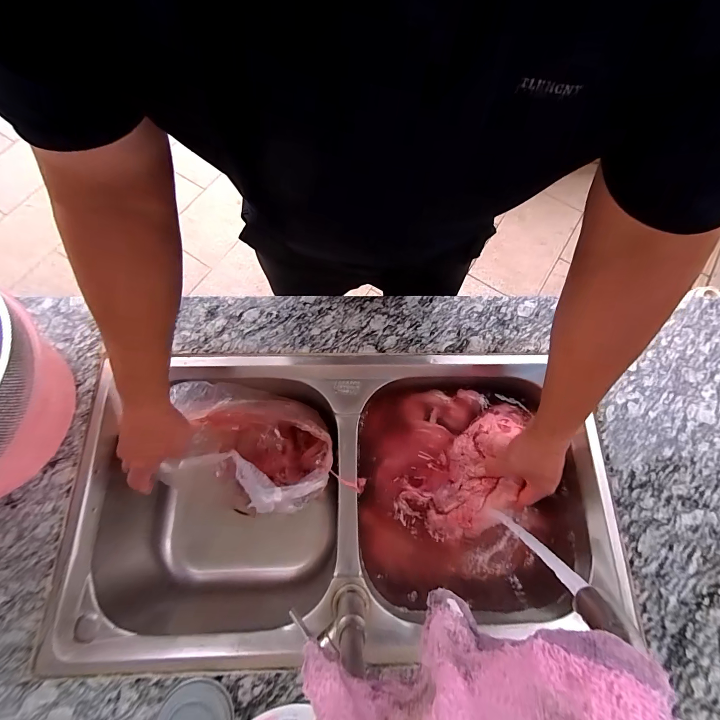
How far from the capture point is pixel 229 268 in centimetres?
138.6

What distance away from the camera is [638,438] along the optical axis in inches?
19.42

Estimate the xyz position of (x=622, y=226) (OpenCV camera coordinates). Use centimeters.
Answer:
(22.0, -11.2, 27.7)

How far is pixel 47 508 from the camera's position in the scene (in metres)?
0.433

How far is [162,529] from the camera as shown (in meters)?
0.567

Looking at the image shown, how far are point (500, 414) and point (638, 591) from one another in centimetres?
27.4

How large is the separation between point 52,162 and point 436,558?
61.2cm

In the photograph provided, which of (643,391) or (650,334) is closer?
(650,334)

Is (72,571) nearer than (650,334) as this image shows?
No

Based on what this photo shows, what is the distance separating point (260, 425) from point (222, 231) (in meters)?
1.148

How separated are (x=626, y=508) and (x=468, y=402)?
0.253 metres

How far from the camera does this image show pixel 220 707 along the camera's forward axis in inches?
14.49

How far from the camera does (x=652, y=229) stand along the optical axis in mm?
265

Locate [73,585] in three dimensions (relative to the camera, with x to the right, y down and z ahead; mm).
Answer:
(-362, 286, 418)

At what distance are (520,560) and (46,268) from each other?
1866mm

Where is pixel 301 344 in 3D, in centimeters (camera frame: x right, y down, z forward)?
(-9.2, -2.4, 51.7)

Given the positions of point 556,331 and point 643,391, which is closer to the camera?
point 556,331

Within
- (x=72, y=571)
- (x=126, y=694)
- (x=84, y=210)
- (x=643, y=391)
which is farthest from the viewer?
(x=643, y=391)

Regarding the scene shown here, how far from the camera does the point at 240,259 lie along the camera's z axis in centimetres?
140.8

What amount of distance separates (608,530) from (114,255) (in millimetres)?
680

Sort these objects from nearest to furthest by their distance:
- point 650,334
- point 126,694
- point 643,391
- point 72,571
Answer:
1. point 650,334
2. point 126,694
3. point 72,571
4. point 643,391

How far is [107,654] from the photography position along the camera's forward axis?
15.45 inches

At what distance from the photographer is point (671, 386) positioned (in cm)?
51.9
